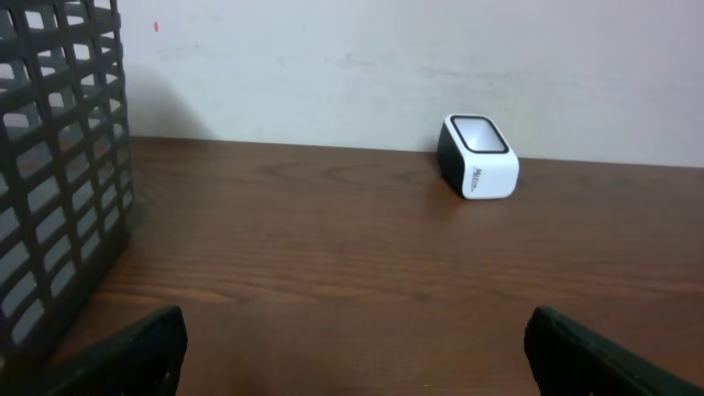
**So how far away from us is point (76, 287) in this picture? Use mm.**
Close to 270 mm.

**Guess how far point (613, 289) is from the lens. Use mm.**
380 mm.

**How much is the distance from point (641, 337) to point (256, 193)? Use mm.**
They're about 443 mm apart.

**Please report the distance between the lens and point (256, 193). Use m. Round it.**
Approximately 0.47 m.

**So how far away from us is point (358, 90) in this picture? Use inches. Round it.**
The camera is 23 in from point (358, 90).

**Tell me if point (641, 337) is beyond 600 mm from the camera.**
no

